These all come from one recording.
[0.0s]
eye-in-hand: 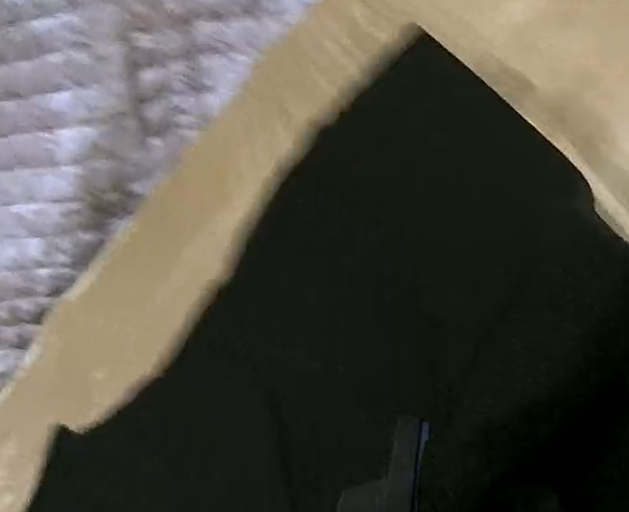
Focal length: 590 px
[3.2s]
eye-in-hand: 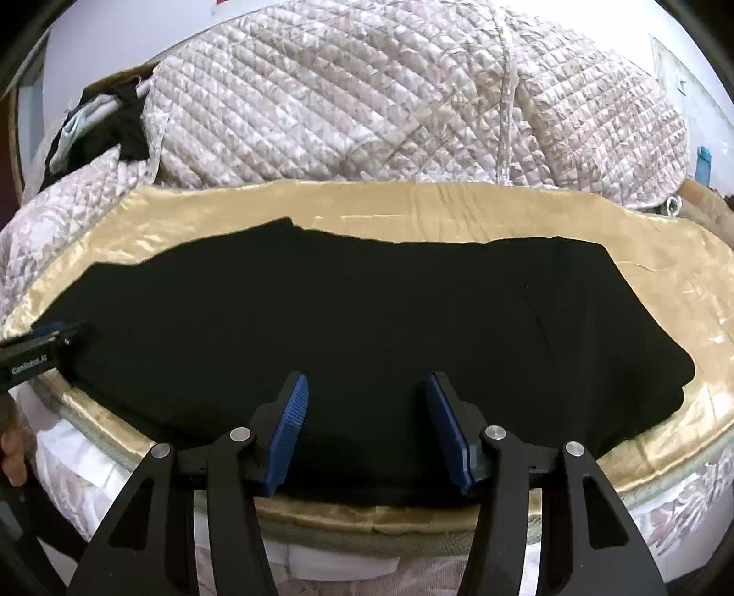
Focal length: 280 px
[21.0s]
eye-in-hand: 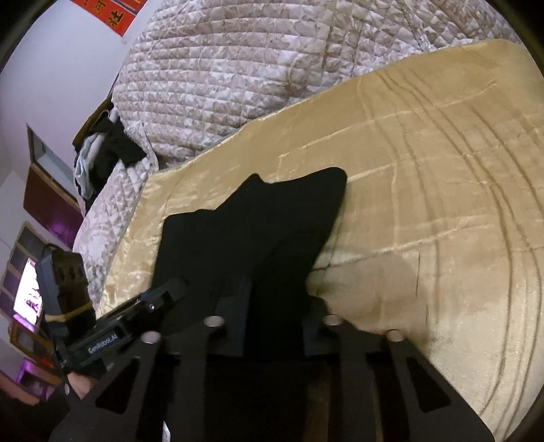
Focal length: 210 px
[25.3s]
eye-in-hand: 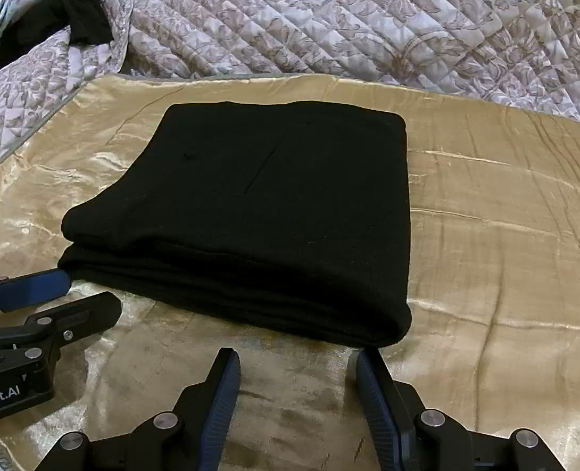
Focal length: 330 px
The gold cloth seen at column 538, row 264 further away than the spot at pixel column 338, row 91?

No

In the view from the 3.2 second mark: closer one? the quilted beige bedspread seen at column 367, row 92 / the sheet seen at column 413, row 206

sheet

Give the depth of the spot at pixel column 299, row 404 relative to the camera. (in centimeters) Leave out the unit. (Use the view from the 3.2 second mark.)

10.4

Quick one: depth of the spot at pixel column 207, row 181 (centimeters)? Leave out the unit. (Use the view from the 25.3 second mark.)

17.5

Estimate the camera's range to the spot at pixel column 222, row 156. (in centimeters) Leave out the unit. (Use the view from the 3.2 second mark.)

46.8

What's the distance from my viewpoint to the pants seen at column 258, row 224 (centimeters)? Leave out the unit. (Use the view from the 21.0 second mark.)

17.1

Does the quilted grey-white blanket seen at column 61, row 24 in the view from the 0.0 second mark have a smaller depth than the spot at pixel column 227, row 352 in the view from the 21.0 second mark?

No

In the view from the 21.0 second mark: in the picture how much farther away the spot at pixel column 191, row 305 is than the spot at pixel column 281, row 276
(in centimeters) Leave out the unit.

2.6

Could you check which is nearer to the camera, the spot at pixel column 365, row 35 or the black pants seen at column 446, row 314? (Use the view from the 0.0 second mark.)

black pants seen at column 446, row 314

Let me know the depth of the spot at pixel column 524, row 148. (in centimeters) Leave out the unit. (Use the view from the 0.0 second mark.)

13.7

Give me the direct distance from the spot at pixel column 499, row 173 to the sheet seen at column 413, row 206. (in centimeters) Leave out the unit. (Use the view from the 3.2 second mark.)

27.5

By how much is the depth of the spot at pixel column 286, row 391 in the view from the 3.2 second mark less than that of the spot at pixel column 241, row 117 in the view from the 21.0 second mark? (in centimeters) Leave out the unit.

32.0

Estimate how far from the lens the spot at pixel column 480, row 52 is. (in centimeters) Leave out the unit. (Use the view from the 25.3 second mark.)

32.1

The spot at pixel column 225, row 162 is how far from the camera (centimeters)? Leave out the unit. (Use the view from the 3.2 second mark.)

47.3

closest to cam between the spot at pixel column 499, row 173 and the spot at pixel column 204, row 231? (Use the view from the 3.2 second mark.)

spot at pixel column 204, row 231

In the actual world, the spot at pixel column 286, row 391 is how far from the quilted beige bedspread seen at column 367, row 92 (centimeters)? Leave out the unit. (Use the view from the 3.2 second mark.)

50.6

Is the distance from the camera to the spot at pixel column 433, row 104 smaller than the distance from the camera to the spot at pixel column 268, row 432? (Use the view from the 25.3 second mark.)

No

